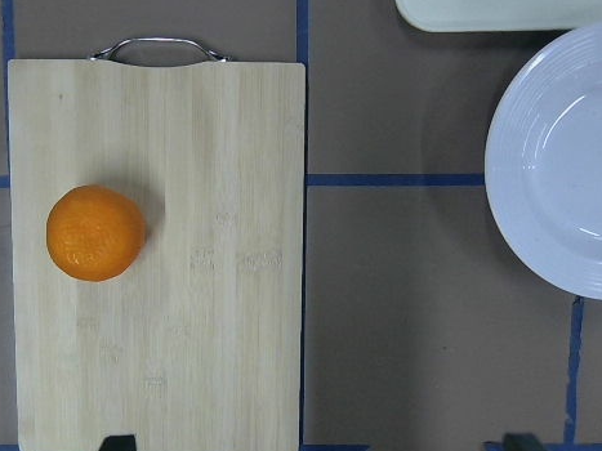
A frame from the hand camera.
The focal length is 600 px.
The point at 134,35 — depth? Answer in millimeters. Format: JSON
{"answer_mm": 487}
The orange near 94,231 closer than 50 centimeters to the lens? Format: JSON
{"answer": true}
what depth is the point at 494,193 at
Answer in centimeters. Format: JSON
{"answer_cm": 48.5}
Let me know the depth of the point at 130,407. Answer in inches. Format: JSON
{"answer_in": 19.8}
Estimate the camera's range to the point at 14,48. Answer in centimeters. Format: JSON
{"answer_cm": 48.2}
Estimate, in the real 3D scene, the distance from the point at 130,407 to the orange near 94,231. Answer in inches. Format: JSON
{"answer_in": 6.8}
